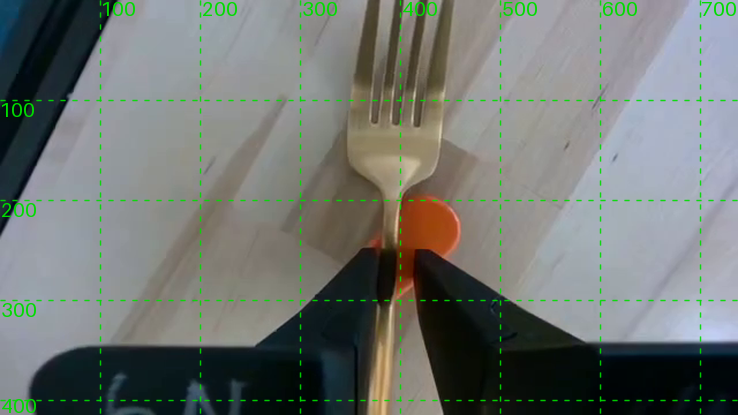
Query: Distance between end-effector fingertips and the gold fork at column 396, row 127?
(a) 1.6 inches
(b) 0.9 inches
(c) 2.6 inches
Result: a
